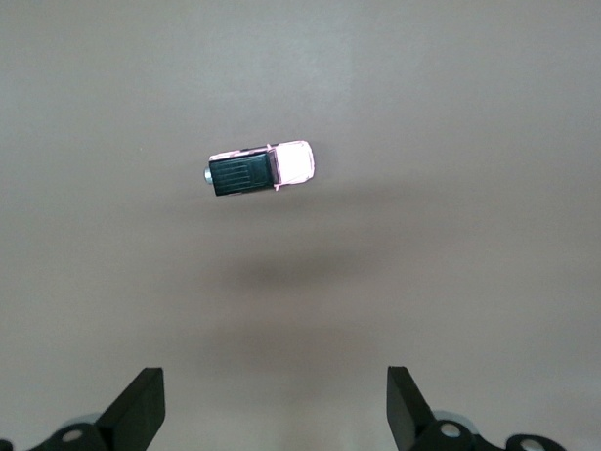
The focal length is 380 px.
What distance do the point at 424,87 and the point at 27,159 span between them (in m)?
0.508

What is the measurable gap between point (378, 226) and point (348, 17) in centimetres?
25.8

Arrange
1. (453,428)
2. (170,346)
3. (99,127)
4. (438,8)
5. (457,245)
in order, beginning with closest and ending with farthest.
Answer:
1. (453,428)
2. (438,8)
3. (99,127)
4. (457,245)
5. (170,346)

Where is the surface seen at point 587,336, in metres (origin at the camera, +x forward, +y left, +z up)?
(0.559, -0.429, -0.165)

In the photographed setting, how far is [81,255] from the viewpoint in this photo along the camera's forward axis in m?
0.517

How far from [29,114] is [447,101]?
516 mm

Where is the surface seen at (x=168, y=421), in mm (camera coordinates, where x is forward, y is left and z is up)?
(592, 210, -311)

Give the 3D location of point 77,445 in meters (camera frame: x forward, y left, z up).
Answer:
(0.099, 0.059, -0.058)

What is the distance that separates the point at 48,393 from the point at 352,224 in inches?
20.97

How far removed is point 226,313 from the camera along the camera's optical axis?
543 mm

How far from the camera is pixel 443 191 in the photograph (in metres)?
0.498

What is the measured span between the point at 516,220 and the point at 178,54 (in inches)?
19.02

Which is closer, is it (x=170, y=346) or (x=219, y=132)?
(x=219, y=132)

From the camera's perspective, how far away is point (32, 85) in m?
0.457

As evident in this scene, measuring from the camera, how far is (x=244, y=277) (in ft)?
1.732

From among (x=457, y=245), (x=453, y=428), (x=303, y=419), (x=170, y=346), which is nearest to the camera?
(x=453, y=428)

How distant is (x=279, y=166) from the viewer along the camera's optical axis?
1.503 feet

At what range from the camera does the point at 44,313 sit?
0.540 meters

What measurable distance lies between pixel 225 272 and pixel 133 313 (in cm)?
15.0

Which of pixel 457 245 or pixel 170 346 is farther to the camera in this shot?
pixel 170 346

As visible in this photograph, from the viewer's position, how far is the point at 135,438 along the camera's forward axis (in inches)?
4.92

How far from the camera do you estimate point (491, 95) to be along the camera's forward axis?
0.466 metres
